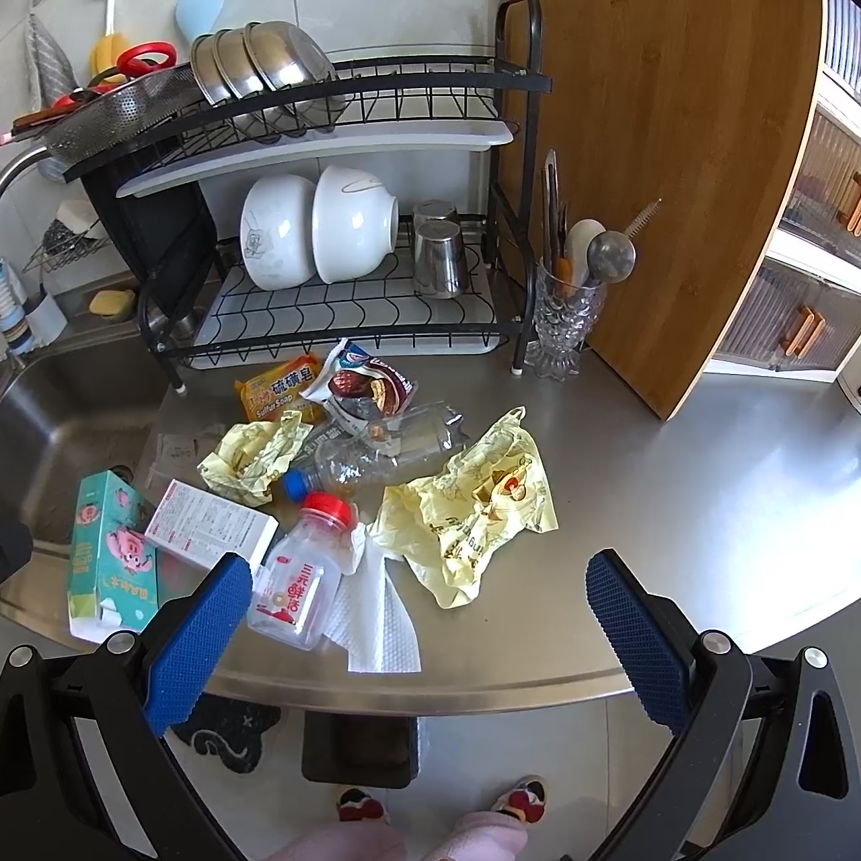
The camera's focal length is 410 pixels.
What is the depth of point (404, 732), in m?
0.742
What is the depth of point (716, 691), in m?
0.050
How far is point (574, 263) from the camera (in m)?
0.353
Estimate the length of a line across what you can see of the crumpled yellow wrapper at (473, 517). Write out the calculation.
True span ~ 13.0 cm
Endpoints: (403, 561), (545, 472)
Span in pixels = sqrt((545 - 403)**2 + (561 - 472)**2) = 168 px
